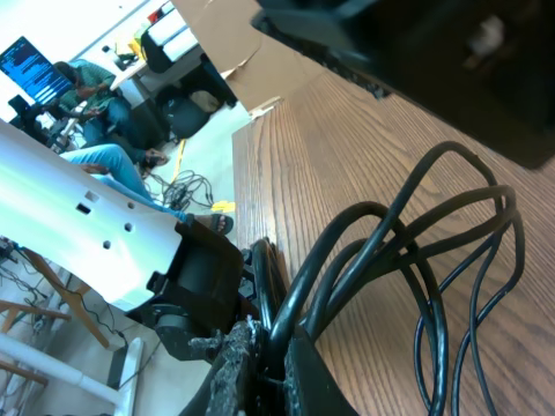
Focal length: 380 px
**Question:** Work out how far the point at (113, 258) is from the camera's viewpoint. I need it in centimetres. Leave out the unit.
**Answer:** 24.7

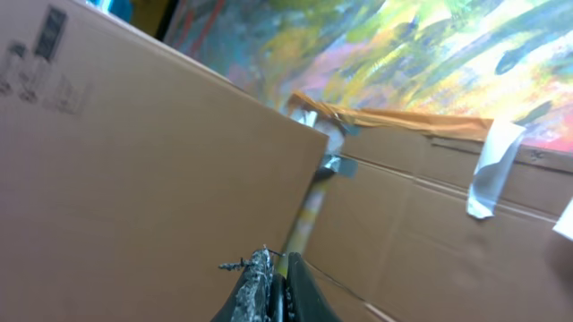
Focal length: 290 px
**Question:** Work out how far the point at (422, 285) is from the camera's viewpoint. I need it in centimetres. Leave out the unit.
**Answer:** 60.4

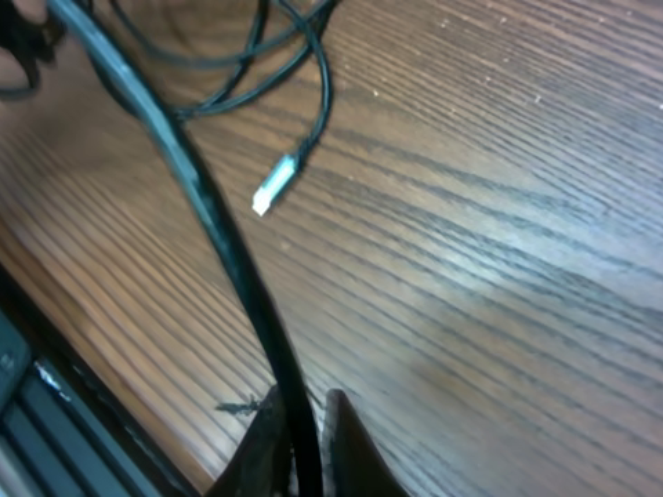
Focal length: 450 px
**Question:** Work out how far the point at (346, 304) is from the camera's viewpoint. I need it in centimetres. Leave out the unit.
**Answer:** 20.3

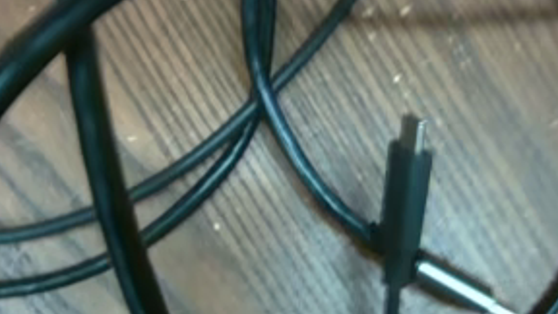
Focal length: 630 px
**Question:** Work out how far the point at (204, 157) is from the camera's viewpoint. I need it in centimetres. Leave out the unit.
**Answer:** 17.0

